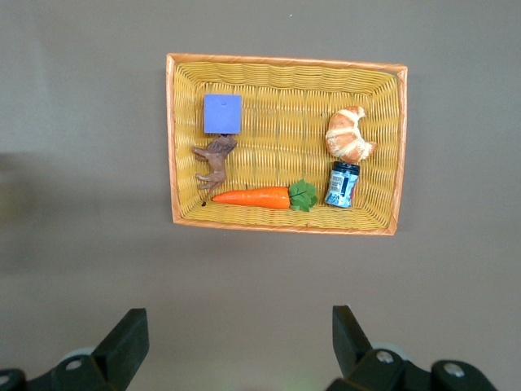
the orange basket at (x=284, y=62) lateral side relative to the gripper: Right
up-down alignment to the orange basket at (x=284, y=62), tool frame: Up by 23 cm
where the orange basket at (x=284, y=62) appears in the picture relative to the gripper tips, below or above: Above
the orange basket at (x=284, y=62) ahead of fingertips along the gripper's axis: 35 cm
